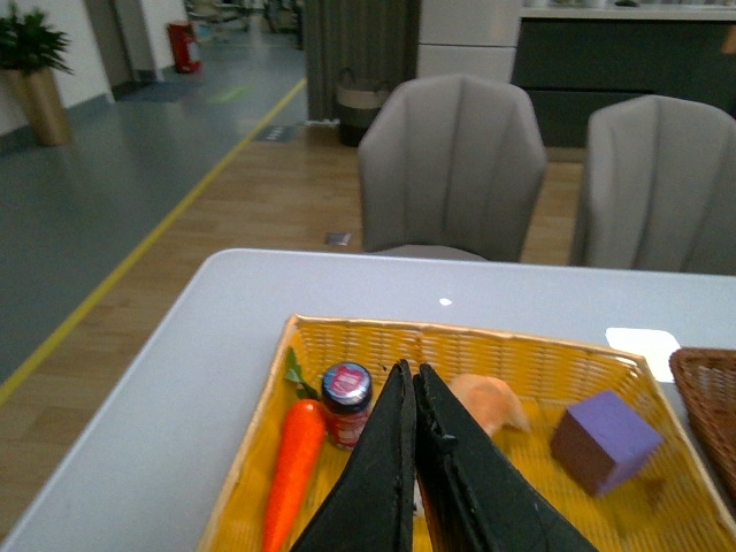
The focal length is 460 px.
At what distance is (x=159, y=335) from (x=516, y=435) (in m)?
0.457

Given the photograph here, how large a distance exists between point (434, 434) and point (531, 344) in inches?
17.22

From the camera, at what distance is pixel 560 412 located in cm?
47.6

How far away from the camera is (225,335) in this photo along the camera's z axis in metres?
0.602

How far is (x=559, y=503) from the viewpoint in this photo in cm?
39.5

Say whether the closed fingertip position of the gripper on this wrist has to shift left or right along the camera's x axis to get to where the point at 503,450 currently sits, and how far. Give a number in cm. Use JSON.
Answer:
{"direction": "right", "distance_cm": 12.2}

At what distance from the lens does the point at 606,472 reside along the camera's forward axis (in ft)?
1.229

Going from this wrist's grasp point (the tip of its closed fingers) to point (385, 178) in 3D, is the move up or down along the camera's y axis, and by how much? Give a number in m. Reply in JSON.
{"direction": "up", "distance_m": 0.265}

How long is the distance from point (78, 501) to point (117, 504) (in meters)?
0.037

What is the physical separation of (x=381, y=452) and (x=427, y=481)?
0.018 m

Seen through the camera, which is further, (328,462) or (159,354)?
(159,354)

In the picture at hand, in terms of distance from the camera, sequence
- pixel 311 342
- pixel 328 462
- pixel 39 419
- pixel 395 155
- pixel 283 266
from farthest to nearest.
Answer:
pixel 39 419
pixel 395 155
pixel 283 266
pixel 311 342
pixel 328 462

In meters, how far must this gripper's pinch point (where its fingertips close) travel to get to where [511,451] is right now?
0.388

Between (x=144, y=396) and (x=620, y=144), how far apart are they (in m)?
0.970

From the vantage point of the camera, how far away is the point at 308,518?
0.384 meters

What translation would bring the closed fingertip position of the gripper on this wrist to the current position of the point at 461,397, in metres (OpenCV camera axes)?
(0.079, 0.085, 0.325)

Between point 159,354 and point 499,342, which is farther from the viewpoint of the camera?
point 159,354

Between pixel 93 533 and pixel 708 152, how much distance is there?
119.1 cm

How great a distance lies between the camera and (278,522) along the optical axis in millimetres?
364

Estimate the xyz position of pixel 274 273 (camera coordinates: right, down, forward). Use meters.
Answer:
(-0.145, -0.015, 0.720)

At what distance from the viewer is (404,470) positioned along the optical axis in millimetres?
67

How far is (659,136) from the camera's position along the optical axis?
95.1 cm

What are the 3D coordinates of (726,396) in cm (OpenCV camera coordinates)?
(37.4, 11.8, 47.4)

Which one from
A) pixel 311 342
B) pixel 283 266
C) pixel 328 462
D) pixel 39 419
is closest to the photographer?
pixel 328 462

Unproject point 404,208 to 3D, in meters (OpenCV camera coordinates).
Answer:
(0.091, -0.182, 1.132)

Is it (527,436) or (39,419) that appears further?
(39,419)

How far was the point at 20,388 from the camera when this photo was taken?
1462 mm
